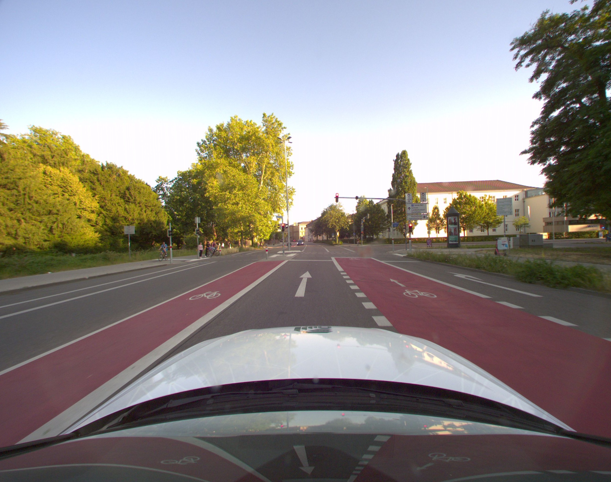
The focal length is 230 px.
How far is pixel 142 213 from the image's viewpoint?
38.5 m

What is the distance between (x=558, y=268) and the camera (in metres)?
7.82

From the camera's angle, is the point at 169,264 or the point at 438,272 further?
the point at 169,264

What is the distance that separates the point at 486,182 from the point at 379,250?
5678cm

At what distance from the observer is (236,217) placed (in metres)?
36.7

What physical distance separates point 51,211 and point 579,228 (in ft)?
295

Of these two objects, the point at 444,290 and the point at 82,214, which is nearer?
the point at 444,290

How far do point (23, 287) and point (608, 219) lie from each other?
1387 inches

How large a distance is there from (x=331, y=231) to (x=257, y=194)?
108 feet

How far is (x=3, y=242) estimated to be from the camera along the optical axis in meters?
24.3

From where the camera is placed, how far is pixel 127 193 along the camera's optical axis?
128 feet

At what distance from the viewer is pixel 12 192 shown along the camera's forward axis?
2671cm

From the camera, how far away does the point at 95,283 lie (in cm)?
1069

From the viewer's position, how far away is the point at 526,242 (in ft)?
74.3

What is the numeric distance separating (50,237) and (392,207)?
57815 millimetres

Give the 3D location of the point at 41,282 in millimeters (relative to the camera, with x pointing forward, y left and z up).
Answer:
(10850, 12732, -2012)

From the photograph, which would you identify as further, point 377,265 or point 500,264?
point 377,265

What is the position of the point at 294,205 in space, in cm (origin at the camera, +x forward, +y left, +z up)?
(5546, 371, 812)

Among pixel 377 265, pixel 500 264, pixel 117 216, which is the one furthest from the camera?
pixel 117 216

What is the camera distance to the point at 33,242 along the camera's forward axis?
2557 centimetres

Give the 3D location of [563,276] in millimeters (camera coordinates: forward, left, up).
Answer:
(7144, -7912, -1137)

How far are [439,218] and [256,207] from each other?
41.0m

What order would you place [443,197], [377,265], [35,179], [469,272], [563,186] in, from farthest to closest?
[443,197] > [35,179] > [563,186] > [377,265] > [469,272]
